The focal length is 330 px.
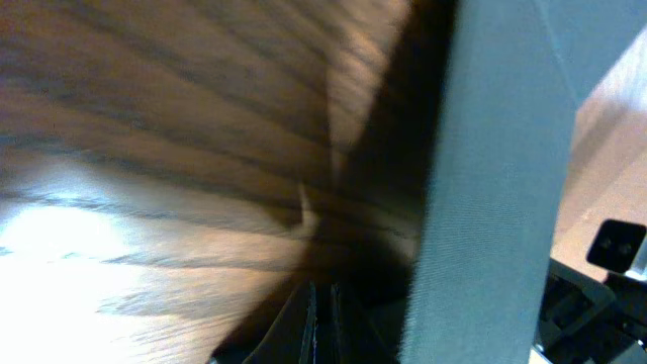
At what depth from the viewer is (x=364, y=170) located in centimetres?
11.4

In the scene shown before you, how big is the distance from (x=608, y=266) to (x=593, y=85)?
14.9cm

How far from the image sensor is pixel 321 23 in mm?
71

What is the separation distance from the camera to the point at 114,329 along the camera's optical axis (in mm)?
88

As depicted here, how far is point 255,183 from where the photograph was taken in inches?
3.43

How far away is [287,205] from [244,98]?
0.039 metres

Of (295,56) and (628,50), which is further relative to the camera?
(628,50)

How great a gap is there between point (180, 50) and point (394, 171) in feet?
0.290

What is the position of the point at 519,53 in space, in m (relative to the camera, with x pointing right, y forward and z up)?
(0.065, 0.110, 0.044)

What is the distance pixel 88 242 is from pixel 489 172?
0.108 m

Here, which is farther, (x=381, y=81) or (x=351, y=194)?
(x=351, y=194)

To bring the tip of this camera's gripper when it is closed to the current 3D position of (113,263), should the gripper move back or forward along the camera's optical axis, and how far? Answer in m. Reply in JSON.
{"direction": "back", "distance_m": 0.020}

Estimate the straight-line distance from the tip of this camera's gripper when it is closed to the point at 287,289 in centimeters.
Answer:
4.1

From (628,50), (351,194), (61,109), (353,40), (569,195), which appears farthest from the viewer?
(569,195)

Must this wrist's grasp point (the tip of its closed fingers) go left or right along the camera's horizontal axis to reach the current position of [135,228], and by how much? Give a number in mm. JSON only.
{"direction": "left", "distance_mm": 42}

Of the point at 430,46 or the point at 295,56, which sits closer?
the point at 295,56

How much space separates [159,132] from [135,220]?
22mm

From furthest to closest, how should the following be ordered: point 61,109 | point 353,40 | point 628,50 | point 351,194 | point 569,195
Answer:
point 569,195 → point 628,50 → point 351,194 → point 353,40 → point 61,109

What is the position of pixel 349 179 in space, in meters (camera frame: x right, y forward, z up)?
(0.008, 0.112, 0.001)

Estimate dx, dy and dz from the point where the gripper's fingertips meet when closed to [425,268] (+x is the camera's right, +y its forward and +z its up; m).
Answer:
(0.025, -0.016, 0.013)

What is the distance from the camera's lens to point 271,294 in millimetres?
127

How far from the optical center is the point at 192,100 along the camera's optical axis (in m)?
0.064

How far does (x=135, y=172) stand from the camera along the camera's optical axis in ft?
0.217

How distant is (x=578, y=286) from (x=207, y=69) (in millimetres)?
287

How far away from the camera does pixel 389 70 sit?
0.092 meters

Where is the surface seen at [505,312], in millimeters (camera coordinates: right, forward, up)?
(74, 134, -54)

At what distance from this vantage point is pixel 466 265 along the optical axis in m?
0.097
